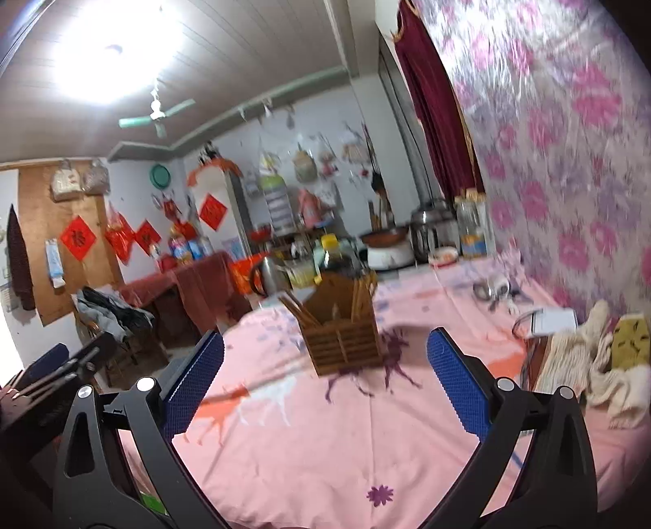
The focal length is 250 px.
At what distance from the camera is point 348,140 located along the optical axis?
2.497 m

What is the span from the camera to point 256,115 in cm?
251.0

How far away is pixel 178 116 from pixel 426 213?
245.7cm

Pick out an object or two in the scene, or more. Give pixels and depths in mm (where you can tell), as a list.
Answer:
- holder [346, 337]: 469 mm
- spoons [494, 291]: 562 mm
- white box [553, 321]

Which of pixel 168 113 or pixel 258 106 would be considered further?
pixel 258 106

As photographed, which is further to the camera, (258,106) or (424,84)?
(258,106)

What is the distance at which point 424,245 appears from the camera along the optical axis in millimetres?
1058

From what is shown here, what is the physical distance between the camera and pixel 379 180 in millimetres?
2495

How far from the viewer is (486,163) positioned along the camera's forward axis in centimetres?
64.3

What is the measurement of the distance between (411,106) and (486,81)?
206.6cm

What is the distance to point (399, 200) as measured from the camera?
240.0 cm

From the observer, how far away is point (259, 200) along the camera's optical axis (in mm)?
2844

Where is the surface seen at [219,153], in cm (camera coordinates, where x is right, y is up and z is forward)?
(-136.4, 137.2, 281.1)

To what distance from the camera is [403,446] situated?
10.20 inches

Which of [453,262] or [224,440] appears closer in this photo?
[224,440]

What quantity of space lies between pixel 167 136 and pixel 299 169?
1654 mm

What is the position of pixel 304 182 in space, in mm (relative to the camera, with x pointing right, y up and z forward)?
(-237, 866, 2680)

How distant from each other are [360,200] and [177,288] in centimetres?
200.4
